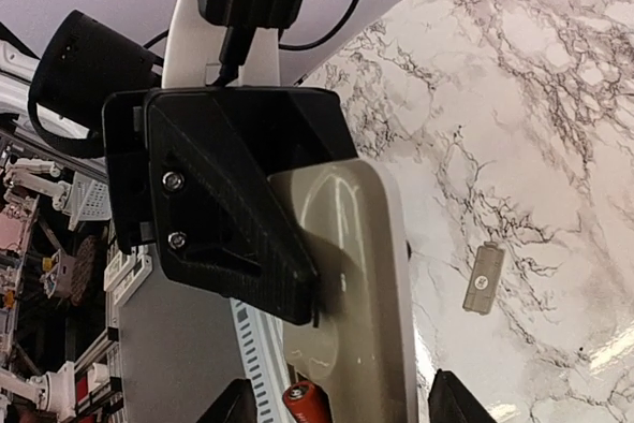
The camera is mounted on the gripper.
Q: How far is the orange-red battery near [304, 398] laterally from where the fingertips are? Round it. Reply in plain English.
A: Lining my fingers up with the orange-red battery near [304, 398] takes a sideways move of 1 cm to the left.
